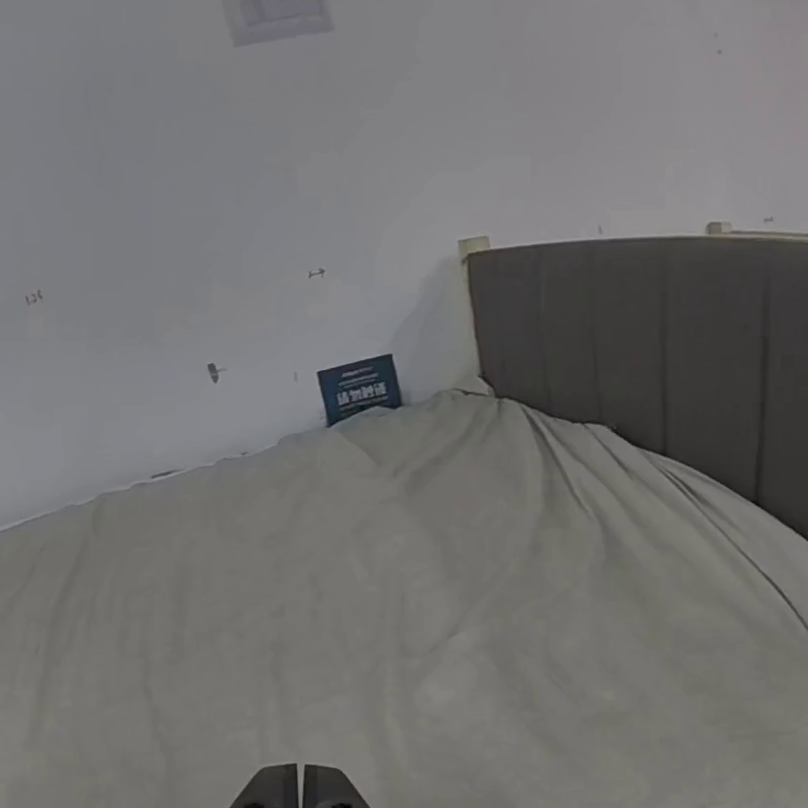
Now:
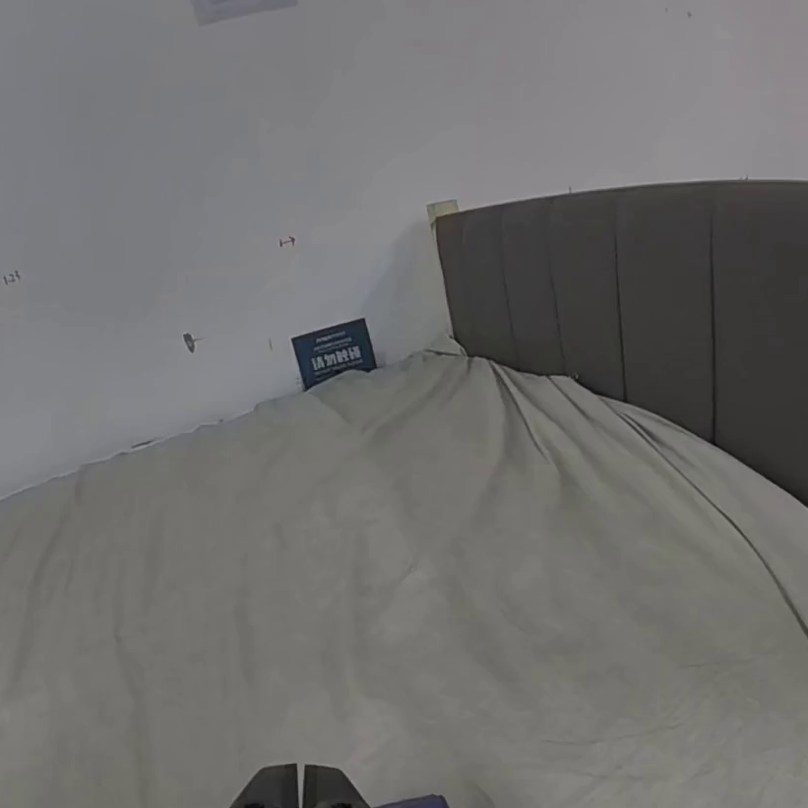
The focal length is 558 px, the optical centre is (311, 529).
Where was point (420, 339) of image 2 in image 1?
[448, 377]
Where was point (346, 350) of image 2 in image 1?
[372, 386]
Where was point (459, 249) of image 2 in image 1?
[491, 288]
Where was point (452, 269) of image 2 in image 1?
[483, 307]
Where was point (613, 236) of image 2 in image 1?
[660, 288]
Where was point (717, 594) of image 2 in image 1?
[763, 663]
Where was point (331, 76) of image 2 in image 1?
[365, 106]
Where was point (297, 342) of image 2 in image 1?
[323, 376]
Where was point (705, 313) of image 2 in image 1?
[754, 373]
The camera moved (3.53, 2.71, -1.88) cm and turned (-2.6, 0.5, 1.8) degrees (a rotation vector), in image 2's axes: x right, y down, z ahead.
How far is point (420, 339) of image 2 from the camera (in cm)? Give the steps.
In image 1: (448, 377)
Lens distortion: too large to triangulate
Depth by eye ~ 126.0 cm
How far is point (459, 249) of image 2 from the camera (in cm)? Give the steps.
In image 1: (491, 288)
Lens distortion: too large to triangulate
Depth by eye ~ 98.2 cm
